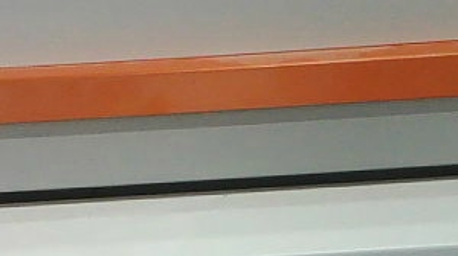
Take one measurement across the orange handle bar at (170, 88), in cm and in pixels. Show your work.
True size ≈ 2.6 cm
Opposite edges: (169, 58), (172, 112)
Size in the image = sqrt((172 - 169)^2 + (112 - 58)^2) = 54 px
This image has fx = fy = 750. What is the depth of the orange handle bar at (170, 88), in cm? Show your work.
Distance = focal length * true size / size in the image = 750 * 2.6 / 54 = 36.1 cm
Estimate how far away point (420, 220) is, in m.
0.354
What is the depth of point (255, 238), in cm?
34.7
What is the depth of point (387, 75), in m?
0.345
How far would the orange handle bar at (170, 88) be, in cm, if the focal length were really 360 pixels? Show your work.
Distance = focal length * true size / size in the image = 360 * 2.6 / 54 = 17.3 cm
